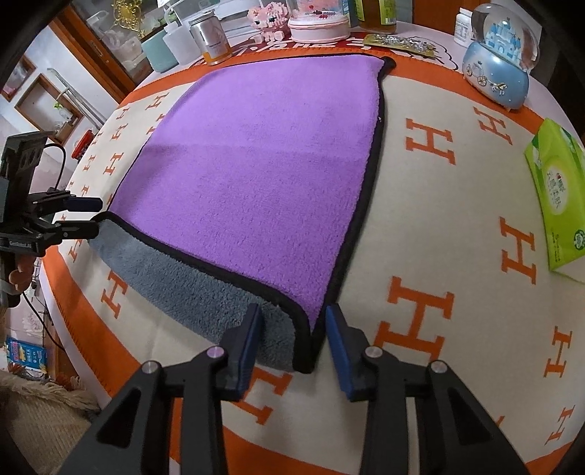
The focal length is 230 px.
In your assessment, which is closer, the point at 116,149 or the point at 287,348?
the point at 287,348

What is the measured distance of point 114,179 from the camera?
0.241 metres

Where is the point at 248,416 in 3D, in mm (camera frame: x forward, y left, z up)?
(120, 30, -113)

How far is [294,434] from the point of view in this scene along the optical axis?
110mm

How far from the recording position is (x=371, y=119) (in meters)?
0.158

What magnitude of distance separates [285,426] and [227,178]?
0.630ft

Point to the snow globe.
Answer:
(497, 73)

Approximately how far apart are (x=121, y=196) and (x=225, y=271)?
200 mm

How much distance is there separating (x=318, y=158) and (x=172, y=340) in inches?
7.17

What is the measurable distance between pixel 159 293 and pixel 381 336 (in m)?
0.155

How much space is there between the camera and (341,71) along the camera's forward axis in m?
0.185

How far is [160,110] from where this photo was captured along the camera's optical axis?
270 mm

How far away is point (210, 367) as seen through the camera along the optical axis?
6.9 centimetres

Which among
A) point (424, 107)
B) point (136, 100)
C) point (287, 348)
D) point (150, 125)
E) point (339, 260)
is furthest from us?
point (136, 100)

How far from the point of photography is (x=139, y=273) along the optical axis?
0.502 ft

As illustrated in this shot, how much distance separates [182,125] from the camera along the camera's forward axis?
0.220 m

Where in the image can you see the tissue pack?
[559, 197]

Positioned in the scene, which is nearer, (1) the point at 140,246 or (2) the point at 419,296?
(2) the point at 419,296

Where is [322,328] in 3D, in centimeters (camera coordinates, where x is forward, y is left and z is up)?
(12.5, -1.7, -4.5)
